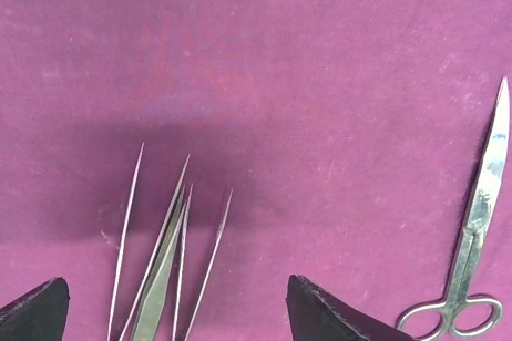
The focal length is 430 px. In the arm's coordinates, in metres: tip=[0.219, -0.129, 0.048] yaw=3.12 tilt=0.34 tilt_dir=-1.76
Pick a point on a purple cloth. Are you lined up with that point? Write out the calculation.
Purple cloth: pixel (324, 75)
Where the gripper would land: (176, 235)
Gap right in the picture ≈ 0.054 m
Gap up in the picture ≈ 0.062 m
Picture right, in the arm's axes = (cos(yaw), sin(yaw)) = (cos(3.12), sin(3.12)) = (-1.000, 0.022)
Picture up, in the arm's axes = (-sin(yaw), cos(yaw)) = (-0.022, -1.000)
Move = gap right * picture right + gap up * picture up = 0.054 * (-1.000, 0.022) + 0.062 * (-0.022, -1.000) = (-0.055, -0.061) m
Goal = tip + move = (0.219, -0.129) + (-0.055, -0.061) = (0.164, -0.190) m
Length of the move = sqrt((-0.055)^2 + (-0.061)^2) = 0.082 m
Lined up (within 0.02 m)? 0.082 >= 0.02, so no
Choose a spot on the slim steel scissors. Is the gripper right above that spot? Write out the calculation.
Slim steel scissors: pixel (457, 301)
Where the gripper would land: (176, 235)
Gap right in the picture ≈ 0.136 m
Gap up in the picture ≈ -0.046 m
Picture right, in the arm's axes = (cos(yaw), sin(yaw)) = (cos(3.12), sin(3.12)) = (-1.000, 0.022)
Picture up, in the arm's axes = (-sin(yaw), cos(yaw)) = (-0.022, -1.000)
Move = gap right * picture right + gap up * picture up = 0.136 * (-1.000, 0.022) + (-0.046) * (-0.022, -1.000) = (-0.135, 0.049) m
Goal = tip + move = (0.219, -0.129) + (-0.135, 0.049) = (0.084, -0.080) m
Length of the move = sqrt((-0.135)^2 + 0.049^2) = 0.144 m
Lined up (within 0.02 m)? 0.144 >= 0.02, so no
